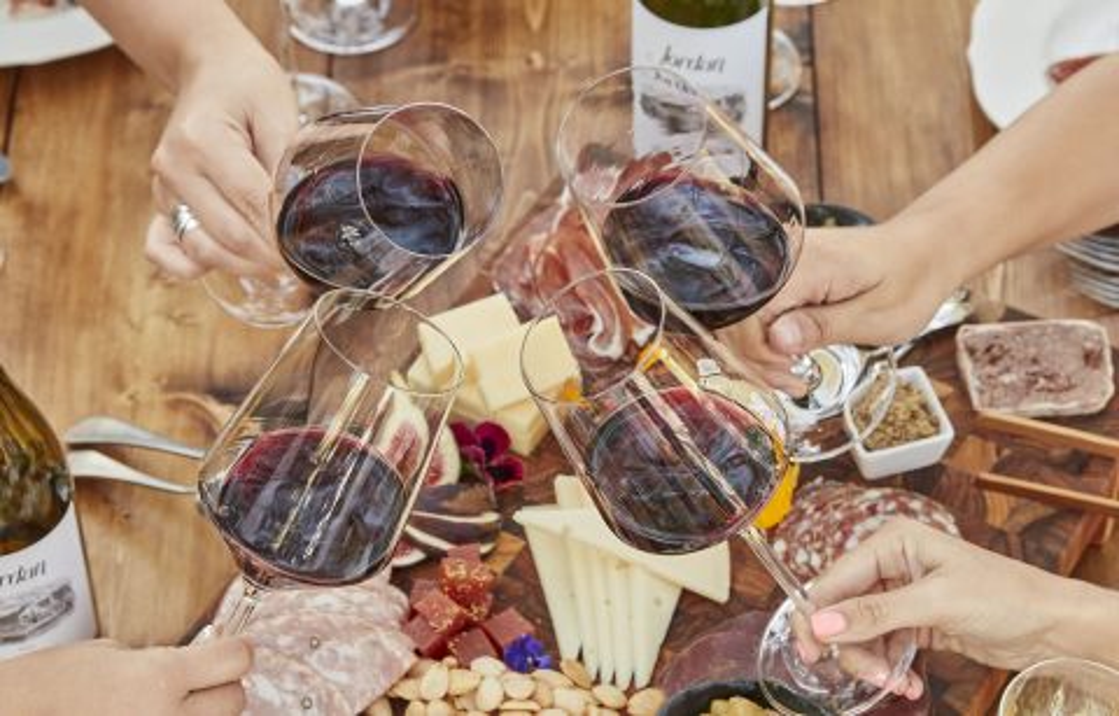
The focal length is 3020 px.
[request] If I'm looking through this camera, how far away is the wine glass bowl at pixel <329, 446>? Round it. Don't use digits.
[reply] Four feet
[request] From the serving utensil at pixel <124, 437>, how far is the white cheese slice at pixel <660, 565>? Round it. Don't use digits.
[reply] One foot
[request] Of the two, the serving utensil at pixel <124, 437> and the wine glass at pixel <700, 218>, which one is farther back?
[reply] The serving utensil
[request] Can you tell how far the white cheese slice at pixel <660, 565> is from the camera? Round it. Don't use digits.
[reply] Five feet
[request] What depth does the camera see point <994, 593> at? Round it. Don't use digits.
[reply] Four feet
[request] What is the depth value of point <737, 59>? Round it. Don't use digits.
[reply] Five feet
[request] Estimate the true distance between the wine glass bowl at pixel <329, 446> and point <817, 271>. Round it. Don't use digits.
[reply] One foot
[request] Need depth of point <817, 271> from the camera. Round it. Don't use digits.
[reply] Five feet
